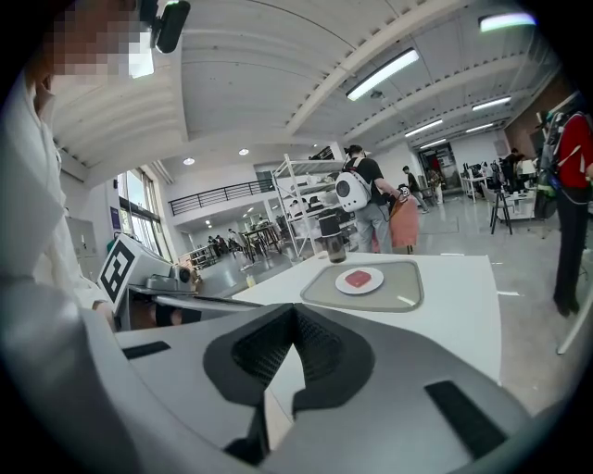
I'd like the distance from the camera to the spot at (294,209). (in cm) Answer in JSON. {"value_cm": 249.1}
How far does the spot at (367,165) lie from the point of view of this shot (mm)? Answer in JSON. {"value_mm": 1282}
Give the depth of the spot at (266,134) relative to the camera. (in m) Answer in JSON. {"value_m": 2.454}
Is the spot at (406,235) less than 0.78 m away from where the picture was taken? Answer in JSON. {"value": false}
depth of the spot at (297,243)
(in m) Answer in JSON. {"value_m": 2.727}
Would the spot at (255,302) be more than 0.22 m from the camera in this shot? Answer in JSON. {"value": true}
